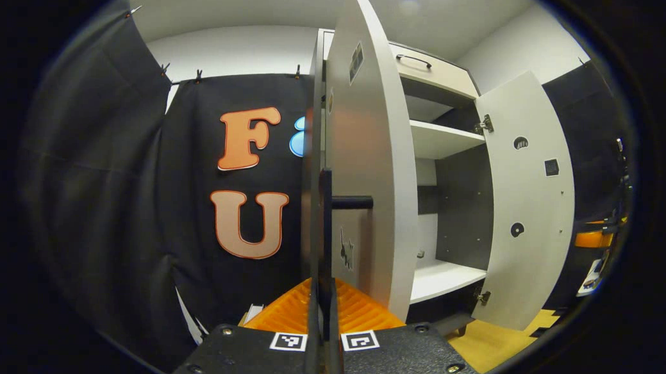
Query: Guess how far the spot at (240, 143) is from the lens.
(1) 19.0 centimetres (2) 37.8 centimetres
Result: 1
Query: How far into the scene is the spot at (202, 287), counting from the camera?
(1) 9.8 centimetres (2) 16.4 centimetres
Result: 2
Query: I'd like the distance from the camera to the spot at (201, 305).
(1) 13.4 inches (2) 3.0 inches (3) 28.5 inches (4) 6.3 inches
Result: 4
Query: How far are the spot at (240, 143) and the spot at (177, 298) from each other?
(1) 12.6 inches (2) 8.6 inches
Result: 2
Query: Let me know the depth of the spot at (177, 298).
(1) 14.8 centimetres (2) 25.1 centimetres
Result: 1
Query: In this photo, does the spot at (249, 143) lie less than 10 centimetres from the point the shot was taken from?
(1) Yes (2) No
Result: 2
